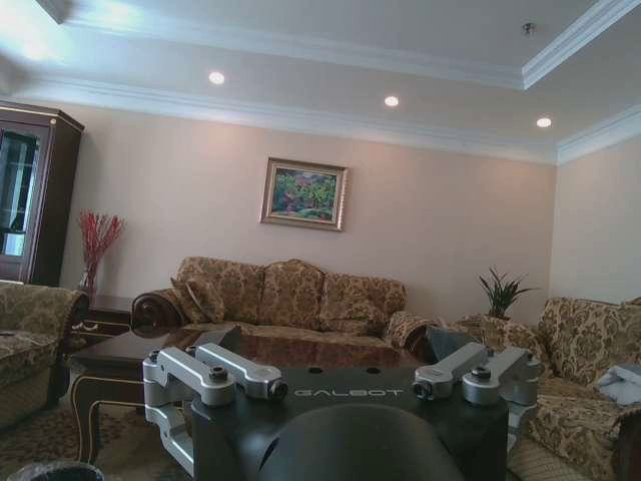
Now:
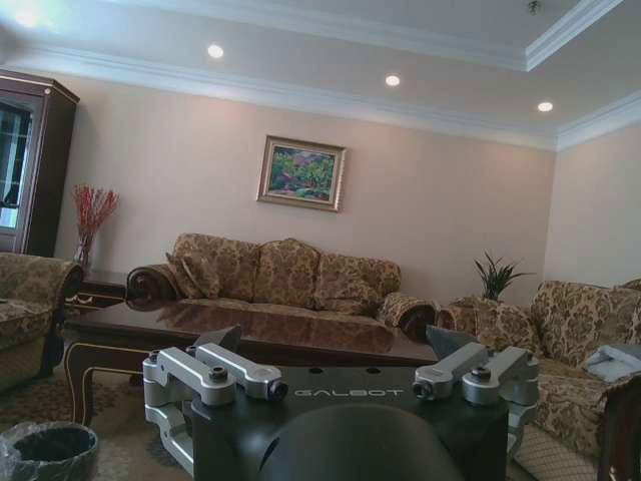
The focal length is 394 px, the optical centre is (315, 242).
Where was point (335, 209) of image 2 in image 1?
[338, 229]
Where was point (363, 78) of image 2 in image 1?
[362, 100]
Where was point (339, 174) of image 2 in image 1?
[341, 194]
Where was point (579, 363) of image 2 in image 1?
[590, 382]
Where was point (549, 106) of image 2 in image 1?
[548, 122]
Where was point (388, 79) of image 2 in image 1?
[387, 100]
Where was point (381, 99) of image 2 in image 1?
[381, 119]
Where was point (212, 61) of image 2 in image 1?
[214, 87]
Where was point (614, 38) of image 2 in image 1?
[608, 57]
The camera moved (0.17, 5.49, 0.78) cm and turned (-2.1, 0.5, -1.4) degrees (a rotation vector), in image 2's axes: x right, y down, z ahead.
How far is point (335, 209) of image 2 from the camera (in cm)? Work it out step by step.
Match in image 1: (338, 229)
Lens distortion: small
Without the rotation = (338, 229) rotated by (2.1, -0.5, 1.4) degrees = (335, 215)
Parallax in y = 215 − 209 = 6 px, too small to triangulate
Estimated depth ≈ 380.9 cm
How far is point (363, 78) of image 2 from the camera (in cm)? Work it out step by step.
Match in image 1: (362, 100)
Lens distortion: small
Without the rotation = (362, 100) rotated by (2.1, -0.5, 1.4) degrees = (363, 85)
Parallax in y = 85 − 78 = 7 px, too small to triangulate
Estimated depth ≈ 349.0 cm
